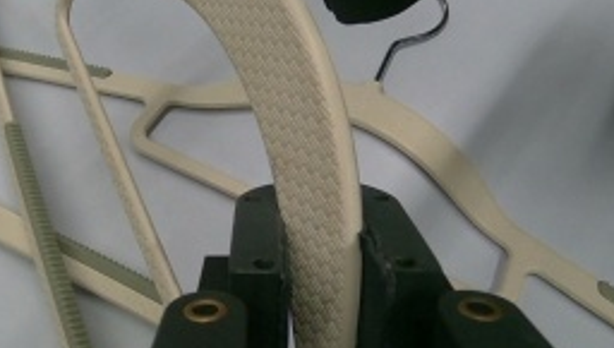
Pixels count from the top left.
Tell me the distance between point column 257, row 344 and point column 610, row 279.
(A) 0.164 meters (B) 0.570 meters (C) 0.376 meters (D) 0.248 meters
A

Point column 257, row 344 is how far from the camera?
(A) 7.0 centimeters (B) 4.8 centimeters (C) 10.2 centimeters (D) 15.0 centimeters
A

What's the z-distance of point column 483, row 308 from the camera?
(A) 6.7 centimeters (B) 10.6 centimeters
A

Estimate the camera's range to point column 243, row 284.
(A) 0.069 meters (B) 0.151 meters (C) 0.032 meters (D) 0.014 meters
A

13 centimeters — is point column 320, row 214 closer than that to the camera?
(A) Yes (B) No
A

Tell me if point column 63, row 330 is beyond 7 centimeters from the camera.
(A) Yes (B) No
A

